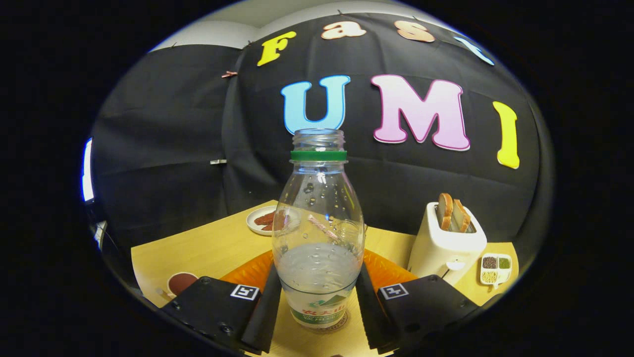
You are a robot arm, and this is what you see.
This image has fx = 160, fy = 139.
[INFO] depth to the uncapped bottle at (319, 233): 0.08 m
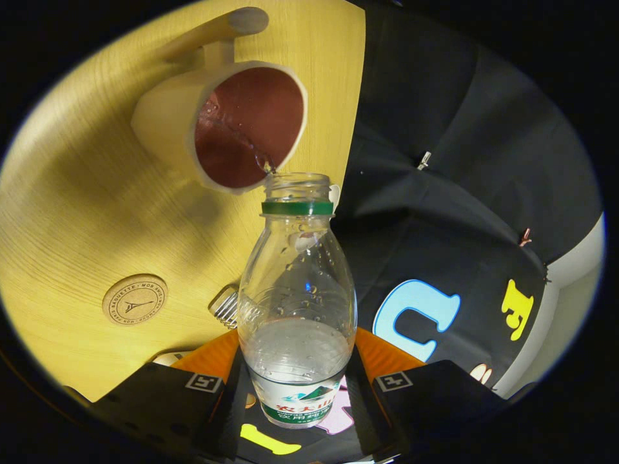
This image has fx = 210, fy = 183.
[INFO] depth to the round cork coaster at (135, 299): 0.21 m
